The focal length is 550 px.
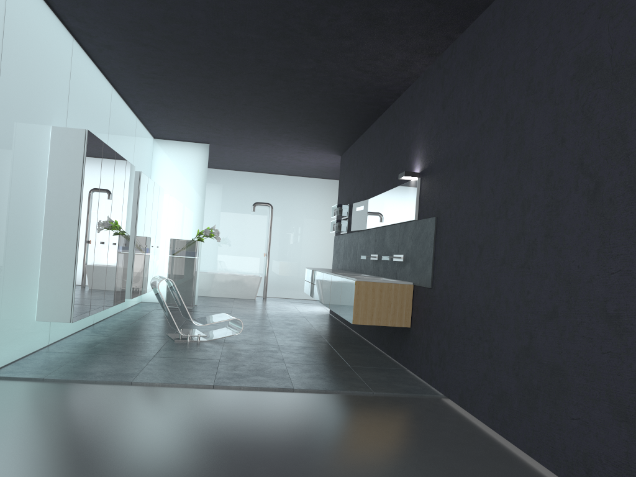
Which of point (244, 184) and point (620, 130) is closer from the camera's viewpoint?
point (620, 130)

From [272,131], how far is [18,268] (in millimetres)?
6467

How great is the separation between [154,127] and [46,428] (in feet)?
28.6

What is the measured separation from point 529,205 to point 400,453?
206cm

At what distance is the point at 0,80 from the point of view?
16.2 feet

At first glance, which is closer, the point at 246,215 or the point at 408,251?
the point at 408,251

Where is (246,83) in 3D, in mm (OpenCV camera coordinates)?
(-1046, -2457, 8102)

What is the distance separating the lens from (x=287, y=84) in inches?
316

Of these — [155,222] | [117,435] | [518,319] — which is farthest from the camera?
[155,222]

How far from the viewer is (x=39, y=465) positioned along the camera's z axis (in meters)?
3.19

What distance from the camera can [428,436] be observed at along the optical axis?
168 inches

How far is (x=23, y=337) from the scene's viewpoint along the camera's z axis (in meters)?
5.91

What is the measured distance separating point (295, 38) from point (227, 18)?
2.69 feet

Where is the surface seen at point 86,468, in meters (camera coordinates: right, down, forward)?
(-1.35, 1.27, 3.20)

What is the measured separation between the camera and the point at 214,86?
330 inches

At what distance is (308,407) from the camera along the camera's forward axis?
4865 mm

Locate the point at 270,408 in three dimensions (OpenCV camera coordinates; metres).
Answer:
(-0.41, 1.36, 4.72)

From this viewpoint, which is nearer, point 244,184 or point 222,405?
point 222,405

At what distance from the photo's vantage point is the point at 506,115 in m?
4.66

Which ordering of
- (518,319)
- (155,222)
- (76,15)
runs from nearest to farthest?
1. (518,319)
2. (76,15)
3. (155,222)

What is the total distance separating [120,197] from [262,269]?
8.89 metres

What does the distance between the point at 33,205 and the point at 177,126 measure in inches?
227

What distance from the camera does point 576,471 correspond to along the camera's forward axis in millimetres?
3368
